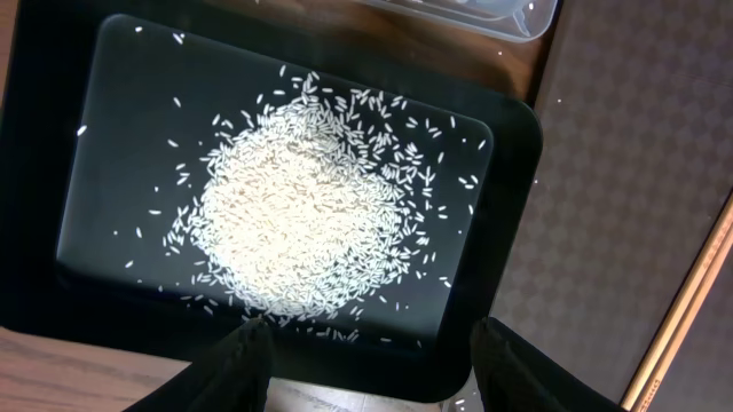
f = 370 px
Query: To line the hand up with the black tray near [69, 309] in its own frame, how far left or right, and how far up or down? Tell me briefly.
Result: The gripper should go 0.173 meters left and 0.075 meters down.
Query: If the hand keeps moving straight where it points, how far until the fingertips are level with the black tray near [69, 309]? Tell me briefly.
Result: About 0.093 meters along the axis.
